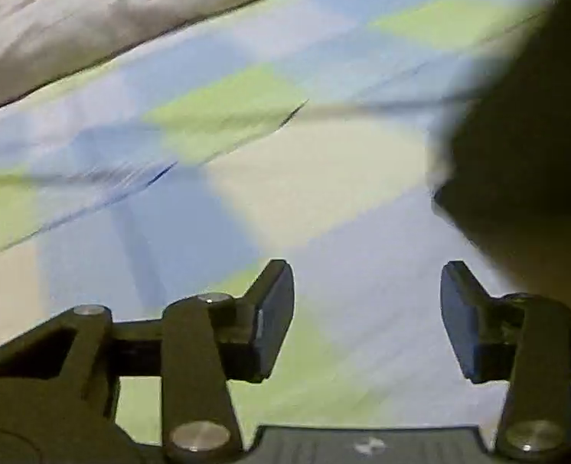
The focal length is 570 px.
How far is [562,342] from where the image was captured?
8.1 cm

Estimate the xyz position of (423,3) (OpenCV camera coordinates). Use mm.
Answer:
(172, -289, 663)

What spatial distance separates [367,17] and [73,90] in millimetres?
393

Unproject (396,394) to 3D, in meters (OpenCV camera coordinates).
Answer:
(0.049, 0.076, 0.253)

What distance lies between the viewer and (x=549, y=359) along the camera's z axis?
0.253ft

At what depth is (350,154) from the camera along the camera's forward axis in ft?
1.389

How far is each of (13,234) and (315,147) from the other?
267mm

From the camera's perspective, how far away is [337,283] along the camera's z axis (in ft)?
1.045

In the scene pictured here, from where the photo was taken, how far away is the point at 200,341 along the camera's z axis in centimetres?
9.2

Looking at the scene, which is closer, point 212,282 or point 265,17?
point 212,282

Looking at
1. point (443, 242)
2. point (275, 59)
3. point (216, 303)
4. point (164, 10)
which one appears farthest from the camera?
point (164, 10)

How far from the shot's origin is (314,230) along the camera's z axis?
1.183ft

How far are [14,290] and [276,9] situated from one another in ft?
1.876

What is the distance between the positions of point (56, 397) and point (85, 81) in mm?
714

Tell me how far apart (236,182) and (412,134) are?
0.140m

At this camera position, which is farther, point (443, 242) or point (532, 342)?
point (443, 242)

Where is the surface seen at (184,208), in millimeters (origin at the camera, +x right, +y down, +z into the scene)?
(-76, -16, 420)

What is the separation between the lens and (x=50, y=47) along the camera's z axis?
2.345 ft

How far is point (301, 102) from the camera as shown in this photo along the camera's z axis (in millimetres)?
521

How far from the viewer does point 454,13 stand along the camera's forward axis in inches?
24.18

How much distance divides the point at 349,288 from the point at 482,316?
0.214 m

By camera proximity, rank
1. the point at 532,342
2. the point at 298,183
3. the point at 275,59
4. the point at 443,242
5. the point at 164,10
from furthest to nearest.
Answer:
1. the point at 164,10
2. the point at 275,59
3. the point at 298,183
4. the point at 443,242
5. the point at 532,342

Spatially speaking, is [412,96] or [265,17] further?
[265,17]
